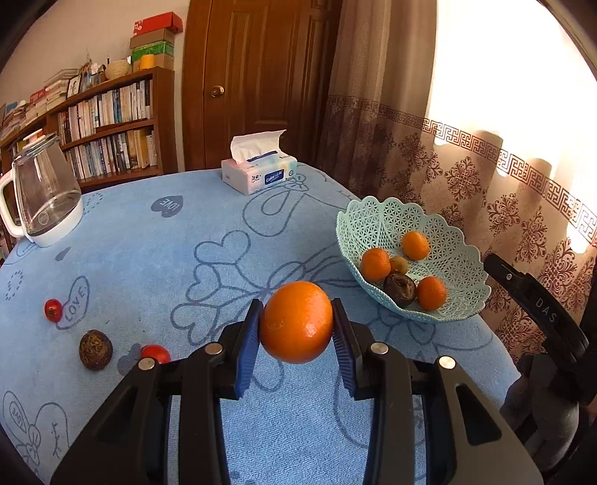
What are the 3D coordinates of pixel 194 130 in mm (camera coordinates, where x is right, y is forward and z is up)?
(-573, 1093, 654)

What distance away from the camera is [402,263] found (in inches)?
10.27

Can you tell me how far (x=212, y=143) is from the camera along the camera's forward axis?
1.163m

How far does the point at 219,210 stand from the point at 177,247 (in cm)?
10.2

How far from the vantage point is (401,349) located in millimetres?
197

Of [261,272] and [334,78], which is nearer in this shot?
[261,272]

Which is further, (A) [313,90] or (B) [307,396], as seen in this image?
(A) [313,90]

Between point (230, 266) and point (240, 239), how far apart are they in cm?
5.1

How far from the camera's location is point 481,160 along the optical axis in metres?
0.483

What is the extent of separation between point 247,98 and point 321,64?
1.509 ft

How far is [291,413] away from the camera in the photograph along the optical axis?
14.5 centimetres

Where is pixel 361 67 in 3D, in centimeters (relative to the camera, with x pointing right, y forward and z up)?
(26.6, 69.6, 72.6)

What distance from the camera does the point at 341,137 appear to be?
90.4 cm

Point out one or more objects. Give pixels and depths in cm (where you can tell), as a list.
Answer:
- basket (377, 212): 32.9 cm
- dark rough fruit (95, 349)
- small red fruit (53, 310)
- blue desk (149, 238): 28.6 cm

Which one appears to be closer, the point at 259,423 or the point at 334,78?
the point at 259,423

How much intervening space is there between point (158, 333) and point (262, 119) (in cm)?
124.0

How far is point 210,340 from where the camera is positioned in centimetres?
19.0

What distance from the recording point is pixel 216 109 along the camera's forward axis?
1.047 meters
